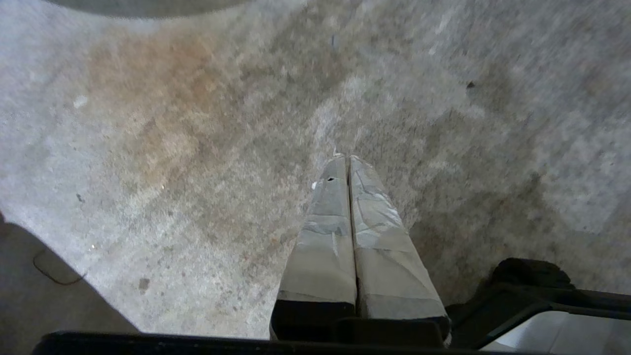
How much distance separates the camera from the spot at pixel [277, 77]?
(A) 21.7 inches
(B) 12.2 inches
A

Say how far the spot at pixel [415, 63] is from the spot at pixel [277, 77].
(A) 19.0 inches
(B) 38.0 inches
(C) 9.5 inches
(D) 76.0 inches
C

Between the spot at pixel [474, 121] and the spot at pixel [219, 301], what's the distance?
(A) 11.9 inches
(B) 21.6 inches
B

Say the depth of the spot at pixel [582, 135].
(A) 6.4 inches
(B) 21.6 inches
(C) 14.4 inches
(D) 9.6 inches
B

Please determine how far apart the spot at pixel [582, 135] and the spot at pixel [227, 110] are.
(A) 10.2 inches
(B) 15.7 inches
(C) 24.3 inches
C

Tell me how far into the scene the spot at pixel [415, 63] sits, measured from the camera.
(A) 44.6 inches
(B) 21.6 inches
B

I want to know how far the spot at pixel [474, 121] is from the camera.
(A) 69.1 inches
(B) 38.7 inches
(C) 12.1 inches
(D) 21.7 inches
D

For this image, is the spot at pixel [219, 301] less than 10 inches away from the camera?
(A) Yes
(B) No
B

